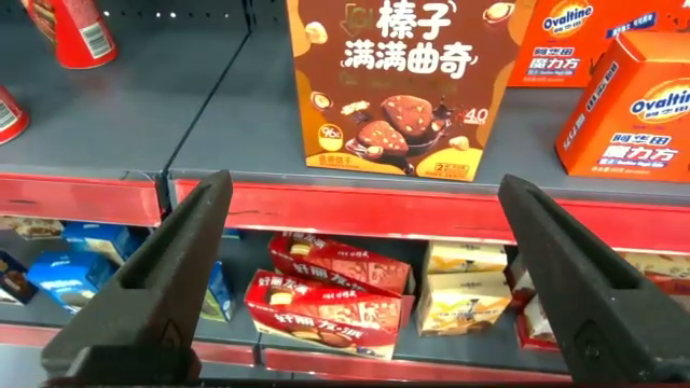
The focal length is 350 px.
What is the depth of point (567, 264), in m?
0.085
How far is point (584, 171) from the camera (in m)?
0.281
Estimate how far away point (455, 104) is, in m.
0.231
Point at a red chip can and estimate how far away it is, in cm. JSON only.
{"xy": [68, 19], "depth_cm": 38.6}
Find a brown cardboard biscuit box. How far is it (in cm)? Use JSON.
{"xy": [403, 60], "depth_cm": 21.4}
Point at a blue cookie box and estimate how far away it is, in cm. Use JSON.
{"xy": [68, 273], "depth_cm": 56.2}
